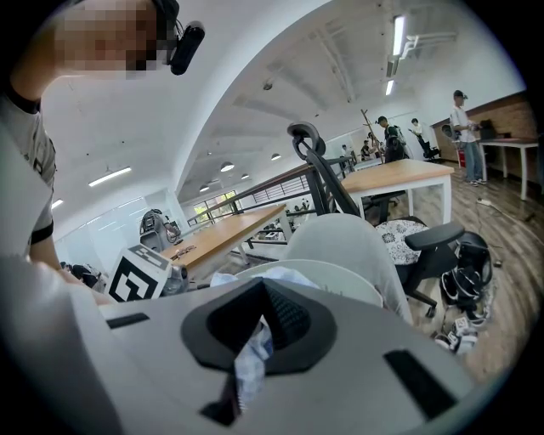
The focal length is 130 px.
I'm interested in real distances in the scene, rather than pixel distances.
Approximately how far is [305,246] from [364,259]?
0.161 meters

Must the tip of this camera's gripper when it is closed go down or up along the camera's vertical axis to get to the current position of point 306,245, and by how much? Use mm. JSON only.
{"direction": "down", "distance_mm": 30}

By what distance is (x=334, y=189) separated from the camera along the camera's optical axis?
1.216 feet

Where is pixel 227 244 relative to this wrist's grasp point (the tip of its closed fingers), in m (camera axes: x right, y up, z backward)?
(-0.204, -0.094, -0.552)

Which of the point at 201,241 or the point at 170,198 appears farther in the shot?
the point at 170,198

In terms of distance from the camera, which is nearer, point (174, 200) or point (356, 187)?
point (356, 187)

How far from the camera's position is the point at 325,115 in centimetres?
436.5

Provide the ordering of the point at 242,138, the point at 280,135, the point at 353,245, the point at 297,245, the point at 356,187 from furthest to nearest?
1. the point at 280,135
2. the point at 242,138
3. the point at 356,187
4. the point at 297,245
5. the point at 353,245

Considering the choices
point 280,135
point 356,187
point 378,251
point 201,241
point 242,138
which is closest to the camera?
point 378,251

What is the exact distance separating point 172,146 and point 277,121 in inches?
149.07

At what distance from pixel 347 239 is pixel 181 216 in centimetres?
477.3

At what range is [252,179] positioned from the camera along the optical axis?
572.5cm

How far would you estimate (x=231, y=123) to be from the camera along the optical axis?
355.0cm

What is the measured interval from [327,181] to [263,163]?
576.5cm

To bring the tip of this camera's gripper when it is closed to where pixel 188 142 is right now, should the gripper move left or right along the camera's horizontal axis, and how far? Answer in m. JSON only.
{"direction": "left", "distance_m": 1.473}

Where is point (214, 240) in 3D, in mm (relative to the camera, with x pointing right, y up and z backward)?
(-326, -145, -760)

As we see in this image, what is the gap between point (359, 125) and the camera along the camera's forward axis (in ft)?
12.387

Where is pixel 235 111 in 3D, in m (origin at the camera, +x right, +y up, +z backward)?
(-0.927, 3.040, -3.053)

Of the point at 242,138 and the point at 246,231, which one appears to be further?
the point at 242,138

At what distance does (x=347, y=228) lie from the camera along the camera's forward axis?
29.0 centimetres

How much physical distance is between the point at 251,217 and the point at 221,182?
5275 millimetres

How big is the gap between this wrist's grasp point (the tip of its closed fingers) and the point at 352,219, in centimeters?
29.0

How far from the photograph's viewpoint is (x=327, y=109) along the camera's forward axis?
4.213 metres

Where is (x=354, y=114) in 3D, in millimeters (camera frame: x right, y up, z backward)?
(3414, 4031, -3673)

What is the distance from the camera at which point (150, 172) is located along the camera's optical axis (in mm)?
3162

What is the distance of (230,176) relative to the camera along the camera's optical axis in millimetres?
5599

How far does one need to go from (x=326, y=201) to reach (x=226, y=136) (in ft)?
13.932
